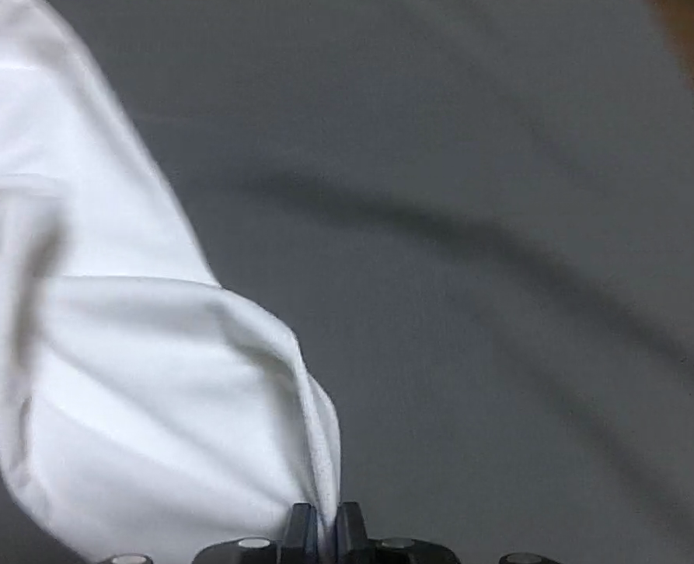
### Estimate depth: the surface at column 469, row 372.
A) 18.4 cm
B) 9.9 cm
A

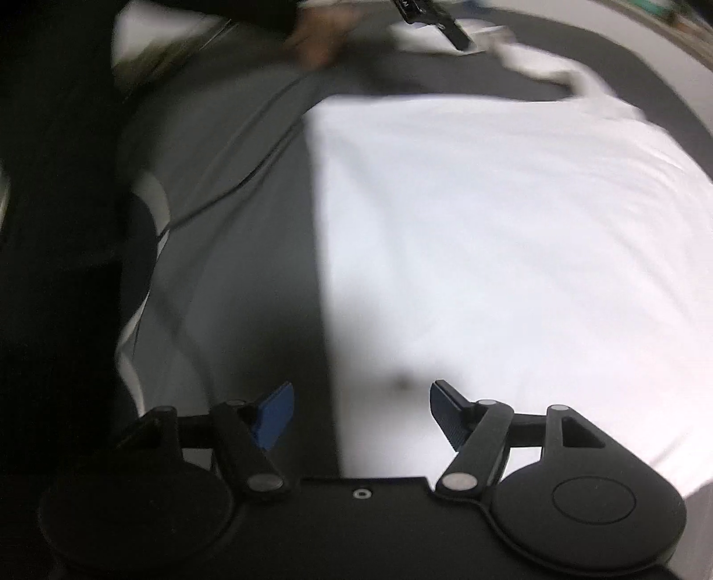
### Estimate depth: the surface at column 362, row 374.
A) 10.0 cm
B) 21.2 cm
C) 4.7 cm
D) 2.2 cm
B

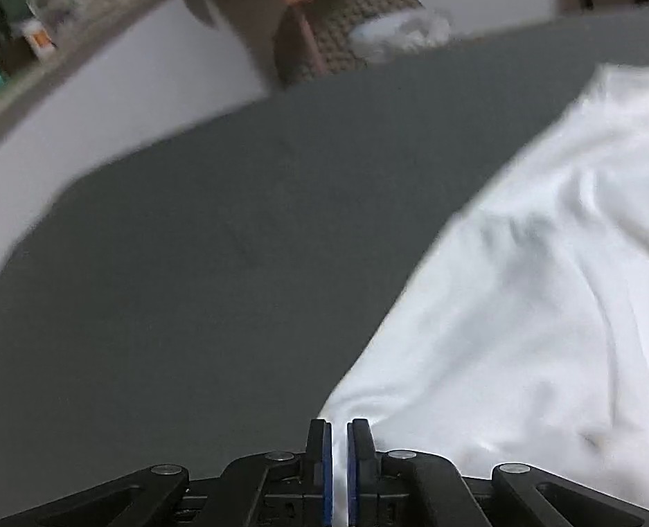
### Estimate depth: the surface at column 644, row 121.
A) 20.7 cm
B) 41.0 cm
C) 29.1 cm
C

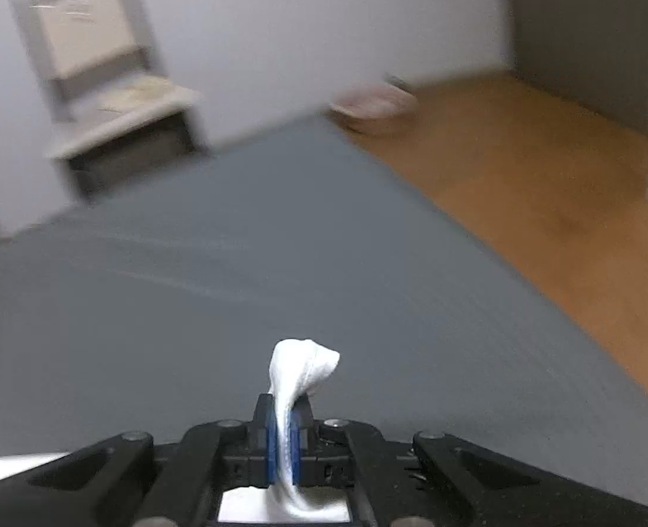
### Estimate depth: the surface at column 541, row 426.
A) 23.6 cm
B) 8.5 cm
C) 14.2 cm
A

